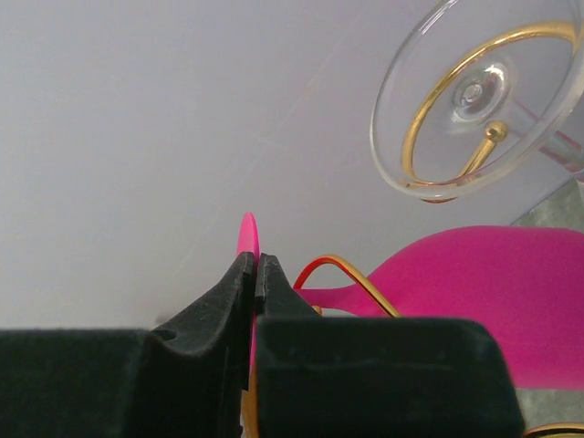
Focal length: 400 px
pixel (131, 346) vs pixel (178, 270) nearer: Pixel (131, 346)
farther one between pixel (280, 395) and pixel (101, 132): Pixel (101, 132)
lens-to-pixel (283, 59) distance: 26.4 cm
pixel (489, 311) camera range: 16.9 cm
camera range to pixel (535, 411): 37.6 cm
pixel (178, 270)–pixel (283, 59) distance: 23.4 cm
